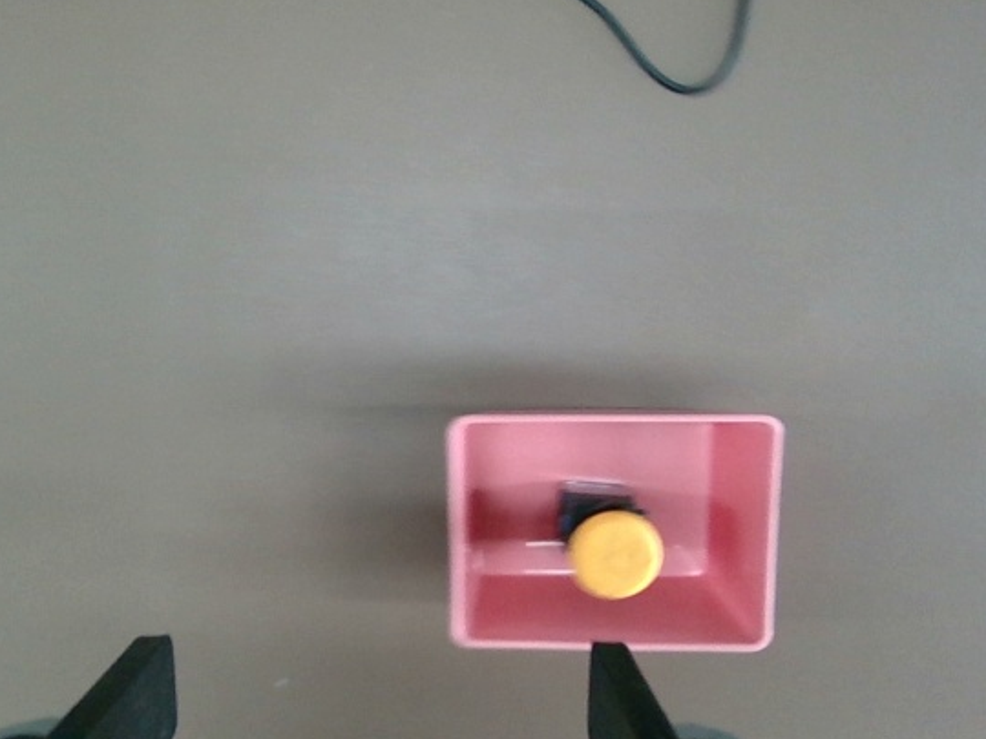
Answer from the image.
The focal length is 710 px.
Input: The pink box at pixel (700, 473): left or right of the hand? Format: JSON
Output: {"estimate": "right"}
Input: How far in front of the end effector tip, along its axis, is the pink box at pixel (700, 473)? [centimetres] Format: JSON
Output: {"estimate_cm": 21.5}
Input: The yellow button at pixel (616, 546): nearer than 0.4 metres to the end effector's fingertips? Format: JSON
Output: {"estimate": true}
